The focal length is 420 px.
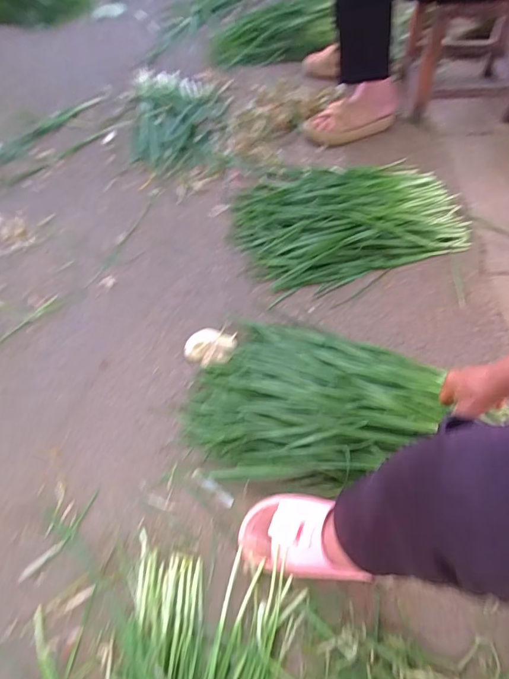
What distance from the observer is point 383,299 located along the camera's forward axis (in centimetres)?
83.3

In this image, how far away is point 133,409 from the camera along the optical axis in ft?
2.417

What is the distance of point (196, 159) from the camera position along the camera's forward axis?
3.644 ft

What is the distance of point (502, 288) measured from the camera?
0.843m

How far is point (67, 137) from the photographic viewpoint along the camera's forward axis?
1243 mm

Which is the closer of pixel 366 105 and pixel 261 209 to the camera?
pixel 261 209

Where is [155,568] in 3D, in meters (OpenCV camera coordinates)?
(-0.137, 0.318, 0.588)

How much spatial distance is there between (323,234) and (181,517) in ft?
1.972

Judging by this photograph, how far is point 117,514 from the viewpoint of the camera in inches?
25.20

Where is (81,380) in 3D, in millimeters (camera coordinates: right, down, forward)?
(-317, 74, 776)

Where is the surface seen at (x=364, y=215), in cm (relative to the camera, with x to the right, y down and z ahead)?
(23.3, -26.2, 89.7)

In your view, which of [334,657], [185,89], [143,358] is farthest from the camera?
[185,89]

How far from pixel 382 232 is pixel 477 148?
18.40 inches

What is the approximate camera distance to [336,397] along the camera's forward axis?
63.0 cm

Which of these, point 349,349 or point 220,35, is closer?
point 349,349

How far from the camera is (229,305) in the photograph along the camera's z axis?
0.838 meters

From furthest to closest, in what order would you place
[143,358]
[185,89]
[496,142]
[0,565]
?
[185,89], [496,142], [143,358], [0,565]

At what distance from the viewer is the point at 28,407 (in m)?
0.756

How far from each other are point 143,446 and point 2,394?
297 mm

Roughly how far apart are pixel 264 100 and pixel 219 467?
3.596ft

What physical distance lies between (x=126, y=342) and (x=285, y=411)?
35.9 centimetres

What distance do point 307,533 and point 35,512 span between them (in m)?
0.417

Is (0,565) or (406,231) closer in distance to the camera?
(0,565)
